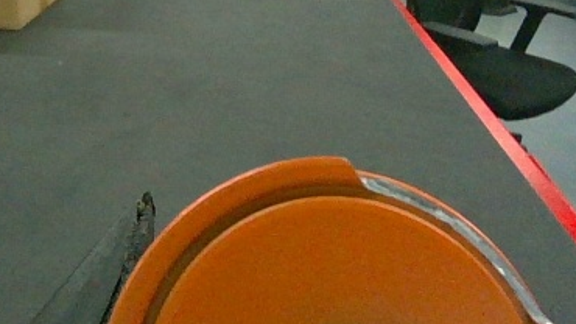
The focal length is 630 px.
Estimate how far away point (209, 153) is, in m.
0.791
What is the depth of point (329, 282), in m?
0.066
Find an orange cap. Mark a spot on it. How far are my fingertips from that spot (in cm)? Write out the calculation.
Where the fingertips would meet: pixel (272, 218), depth: about 10.1 cm
Orange cap: pixel (330, 313), depth: about 6.5 cm
Forward = object depth - fingertip depth = 6.5 - 10.1 = -3.6 cm
Right of the fingertips: about 0.3 cm
Down from the fingertips: about 0.2 cm
Total distance = sqrt(forward^2 + right^2 + down^2) = sqrt((-3.6)^2 + 0.3^2 + 0.2^2) = 3.6 cm
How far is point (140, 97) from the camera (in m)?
0.926
